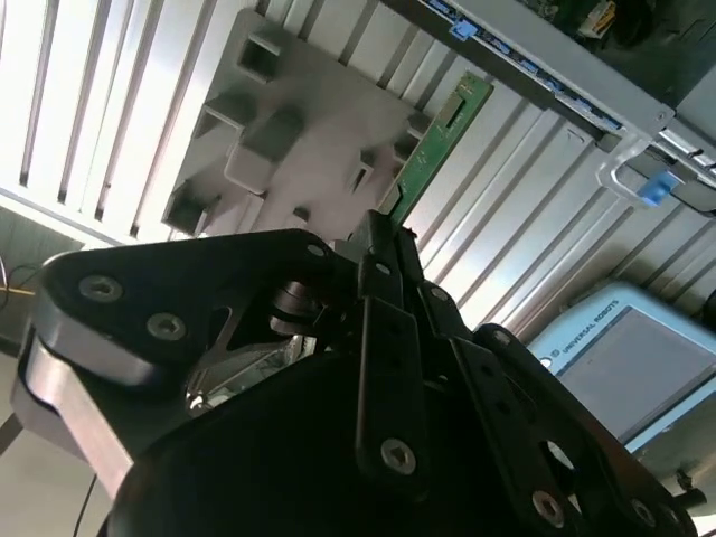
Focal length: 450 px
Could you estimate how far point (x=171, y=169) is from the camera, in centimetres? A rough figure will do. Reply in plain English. The camera is separated from point (x=171, y=169) by 44 cm.
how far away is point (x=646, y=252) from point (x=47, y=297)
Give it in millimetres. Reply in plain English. Measured in 3D, the distance from point (x=47, y=297) to point (x=646, y=252) is 529 mm.
